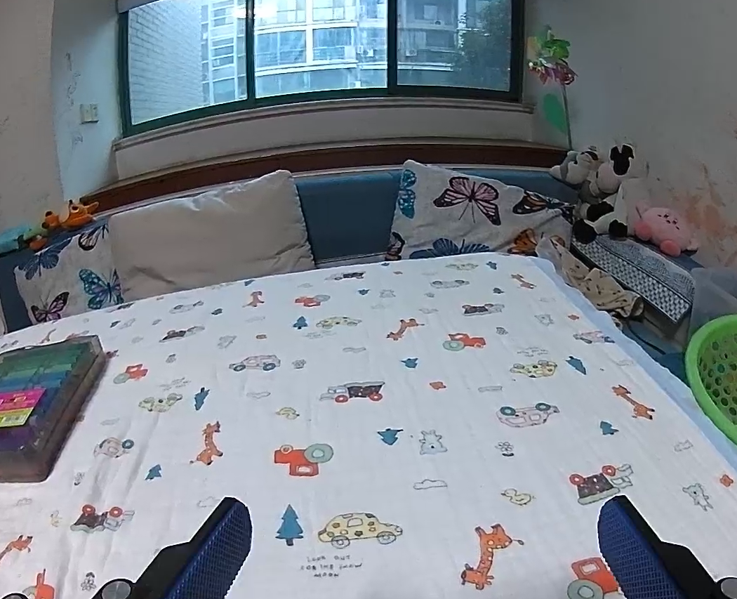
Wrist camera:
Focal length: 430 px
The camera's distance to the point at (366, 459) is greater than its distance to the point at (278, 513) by 1.7 inches.
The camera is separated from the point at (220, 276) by 46.3 inches.
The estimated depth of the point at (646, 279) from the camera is 41.6 inches.
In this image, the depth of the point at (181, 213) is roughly 45.7 inches.
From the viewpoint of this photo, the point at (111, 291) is 45.7 inches away.
